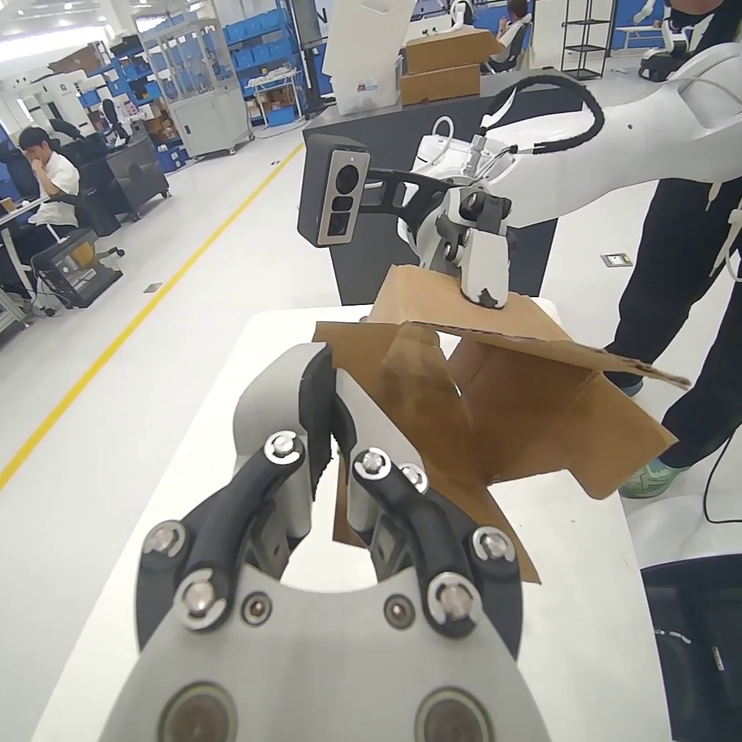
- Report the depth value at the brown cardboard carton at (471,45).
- The camera is 0.790 m from the brown cardboard carton at (471,45).
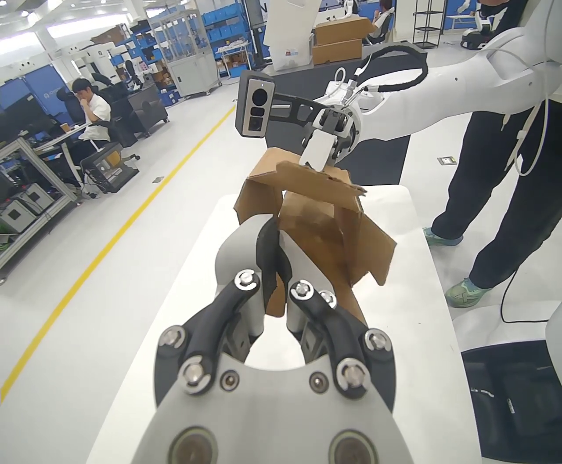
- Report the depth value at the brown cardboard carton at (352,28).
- The camera is 0.798 m from the brown cardboard carton at (352,28).
